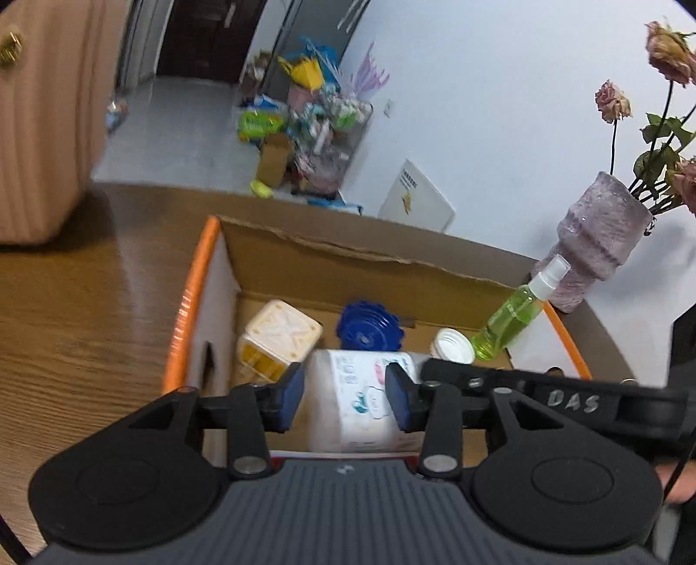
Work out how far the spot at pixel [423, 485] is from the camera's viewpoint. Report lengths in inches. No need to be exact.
I'd say 2 inches.
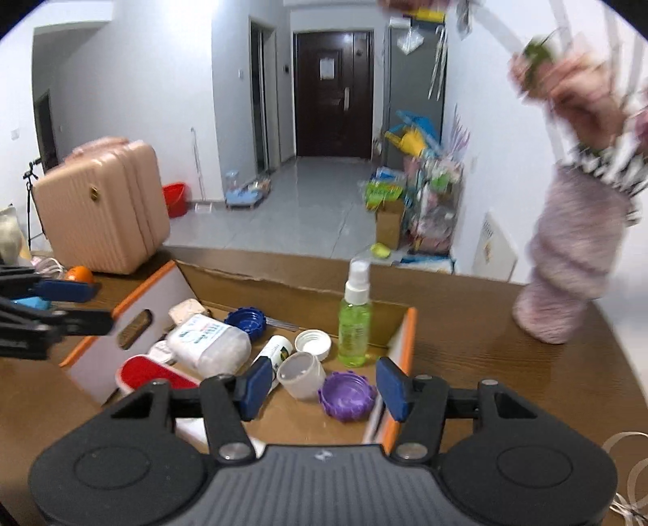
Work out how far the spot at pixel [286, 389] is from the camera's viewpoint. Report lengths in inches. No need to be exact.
I'd say 11 inches.
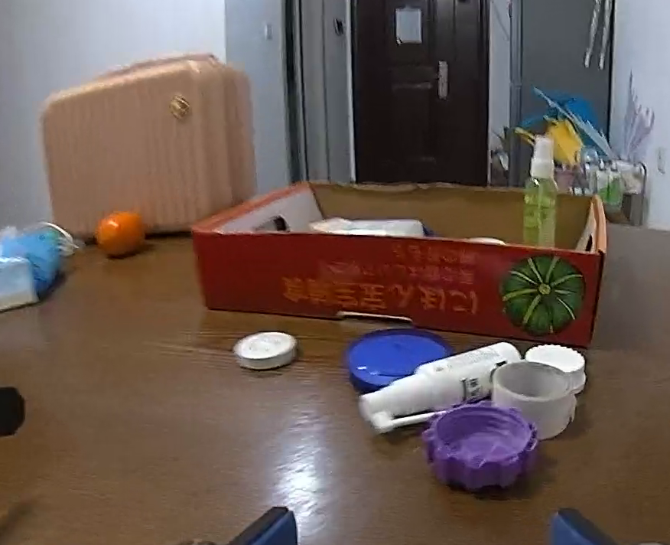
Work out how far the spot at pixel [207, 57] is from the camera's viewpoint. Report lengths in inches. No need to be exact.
I'd say 31 inches.
